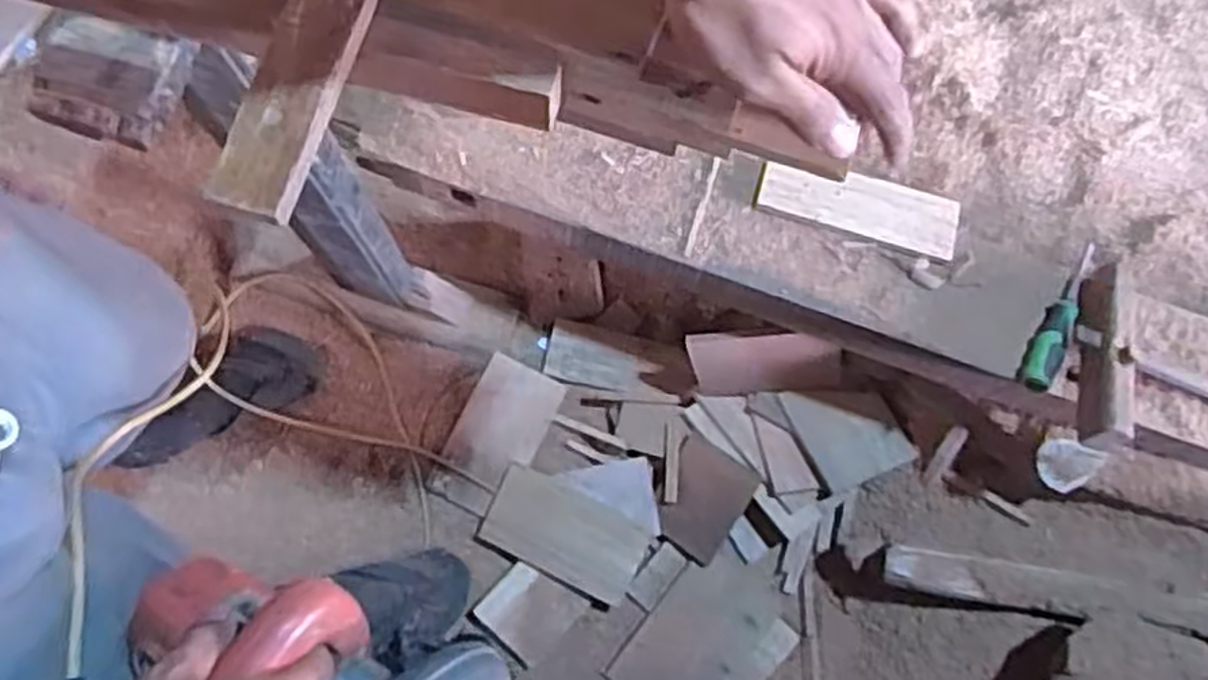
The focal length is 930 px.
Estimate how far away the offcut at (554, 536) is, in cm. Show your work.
Opposite edges: (494, 495), (637, 570)
True size across the view ≈ 20.8 cm
Apparent size = √((637 − 494)² + (570 − 495)²) = 161 px
Depth = focal length × true size / apparent size = 930 × 20.8 / 161 = 120.1 cm
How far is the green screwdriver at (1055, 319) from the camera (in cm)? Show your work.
Opposite edges: (1090, 242), (1031, 390)
True size across the view ≈ 16.5 cm
Apparent size = √((1090 − 1031)² + (390 − 242)²) = 159 px
Depth = focal length × true size / apparent size = 930 × 16.5 / 159 = 96.5 cm
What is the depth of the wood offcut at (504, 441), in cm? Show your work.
Opposite edges: (534, 369), (461, 508)
True size across the view ≈ 21.4 cm
Apparent size = √((534 − 461)² + (508 − 369)²) = 157 px
Depth = focal length × true size / apparent size = 930 × 21.4 / 157 = 126.8 cm
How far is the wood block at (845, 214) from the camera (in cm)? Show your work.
Opposite edges: (760, 176), (958, 233)
True size across the view ≈ 22.3 cm
Apparent size = √((958 − 760)² + (233 − 176)²) = 206 px
Depth = focal length × true size / apparent size = 930 × 22.3 / 206 = 100.7 cm
